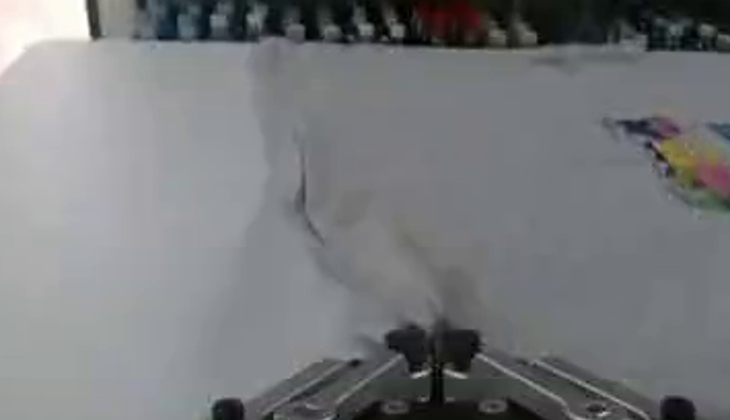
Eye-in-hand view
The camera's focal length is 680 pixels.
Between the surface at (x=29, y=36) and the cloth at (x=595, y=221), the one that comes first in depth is the cloth at (x=595, y=221).
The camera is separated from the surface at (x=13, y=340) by 30.2 centimetres.
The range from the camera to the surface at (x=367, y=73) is 58.5 centimetres.
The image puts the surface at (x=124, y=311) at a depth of 32.0 centimetres.
